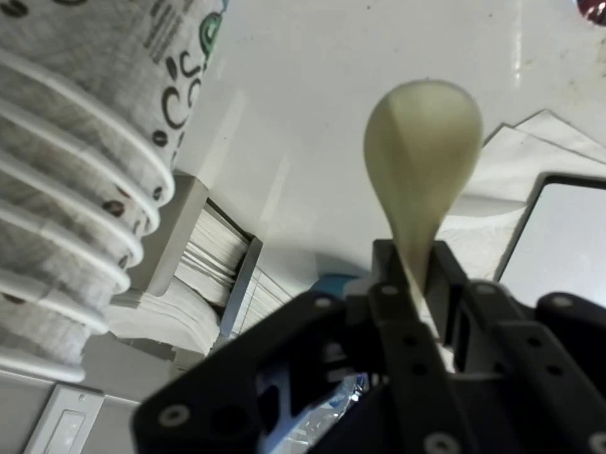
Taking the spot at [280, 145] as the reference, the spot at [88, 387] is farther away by 0.223 m.
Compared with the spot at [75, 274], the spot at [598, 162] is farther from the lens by 0.119 m.
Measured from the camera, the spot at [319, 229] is 0.445 m away.
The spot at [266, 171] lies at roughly 0.372 m from the camera.
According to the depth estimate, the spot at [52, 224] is 0.117 m from the camera.
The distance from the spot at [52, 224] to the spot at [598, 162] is 0.259 m.
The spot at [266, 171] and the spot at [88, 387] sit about 0.368 m from each other.
